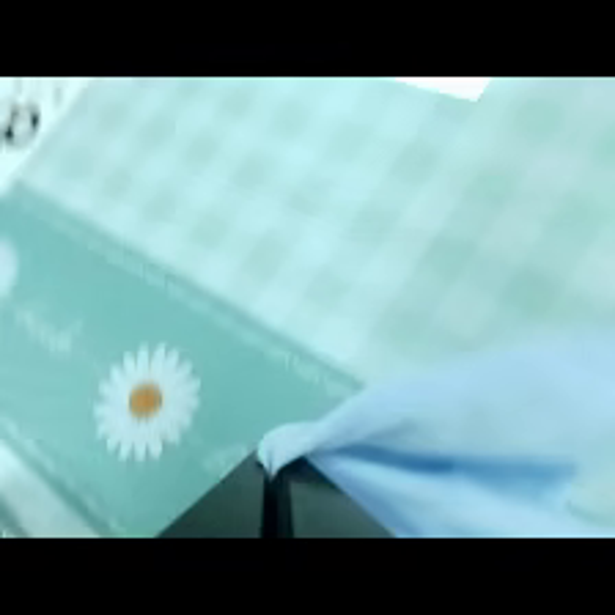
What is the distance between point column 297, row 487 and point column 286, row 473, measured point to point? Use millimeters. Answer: 11
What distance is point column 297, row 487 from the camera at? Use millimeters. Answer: 161
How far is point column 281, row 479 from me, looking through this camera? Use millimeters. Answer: 172
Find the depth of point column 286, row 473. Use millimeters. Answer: 171
